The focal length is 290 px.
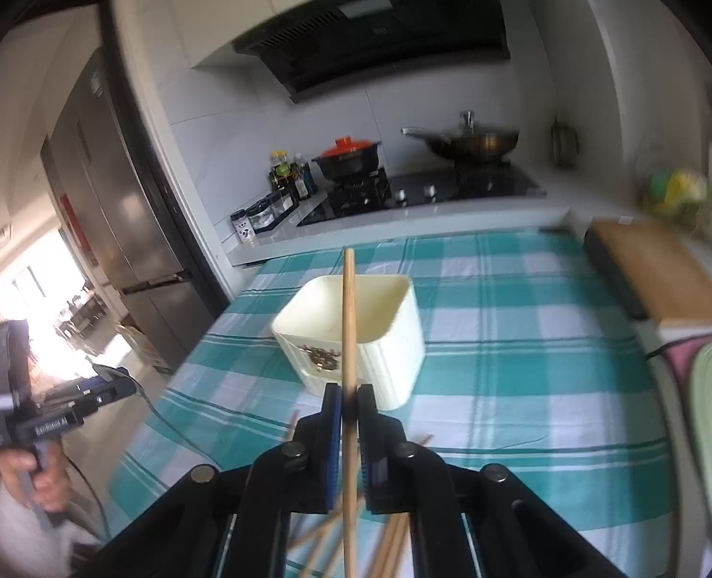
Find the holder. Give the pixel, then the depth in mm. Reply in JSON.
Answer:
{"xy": [391, 347], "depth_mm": 302}

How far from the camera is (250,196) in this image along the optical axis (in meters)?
1.06

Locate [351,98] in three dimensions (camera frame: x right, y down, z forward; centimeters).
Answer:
(-1.4, -80.6, 105.0)

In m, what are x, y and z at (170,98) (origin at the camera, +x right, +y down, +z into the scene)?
(-0.593, -0.643, 0.664)

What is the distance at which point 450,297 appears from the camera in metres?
0.51

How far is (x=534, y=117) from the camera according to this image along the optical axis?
0.86 metres

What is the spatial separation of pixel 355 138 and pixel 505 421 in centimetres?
119.7

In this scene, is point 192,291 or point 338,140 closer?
point 338,140

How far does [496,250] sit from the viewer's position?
1.925 ft

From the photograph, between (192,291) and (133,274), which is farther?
(133,274)

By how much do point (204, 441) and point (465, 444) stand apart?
381mm

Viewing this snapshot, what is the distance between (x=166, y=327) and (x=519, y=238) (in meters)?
1.54

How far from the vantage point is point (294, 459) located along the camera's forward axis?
2.80 inches

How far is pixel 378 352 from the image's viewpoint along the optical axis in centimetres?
29.2

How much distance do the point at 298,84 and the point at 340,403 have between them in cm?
123.8

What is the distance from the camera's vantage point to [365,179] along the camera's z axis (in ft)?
3.12

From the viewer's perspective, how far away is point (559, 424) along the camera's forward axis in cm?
25.1

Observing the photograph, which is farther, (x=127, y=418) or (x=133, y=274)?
(x=127, y=418)
